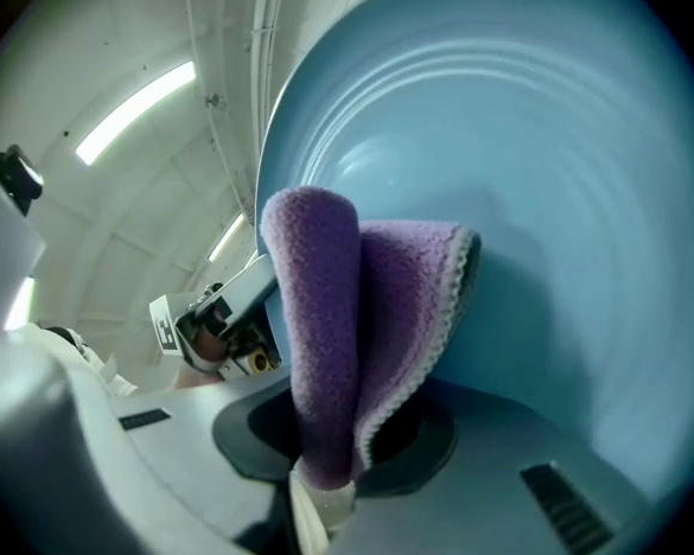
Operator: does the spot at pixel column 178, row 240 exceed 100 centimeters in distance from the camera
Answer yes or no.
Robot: yes
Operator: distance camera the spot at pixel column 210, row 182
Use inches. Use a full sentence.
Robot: From the viewpoint of this photo, the spot at pixel column 210, row 182 is 118.2 inches away.
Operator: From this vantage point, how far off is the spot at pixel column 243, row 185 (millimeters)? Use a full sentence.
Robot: Relative to the camera, the spot at pixel column 243, row 185 sits at a depth of 3892 millimeters.
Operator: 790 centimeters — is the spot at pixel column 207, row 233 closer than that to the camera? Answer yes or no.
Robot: yes
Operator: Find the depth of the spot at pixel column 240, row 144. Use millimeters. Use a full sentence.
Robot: Looking through the camera, the spot at pixel column 240, row 144 is about 2873 millimeters away.
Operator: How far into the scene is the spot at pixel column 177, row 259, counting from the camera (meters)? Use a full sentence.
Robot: From the viewpoint of this photo, the spot at pixel column 177, row 259 is 3.116 meters away.
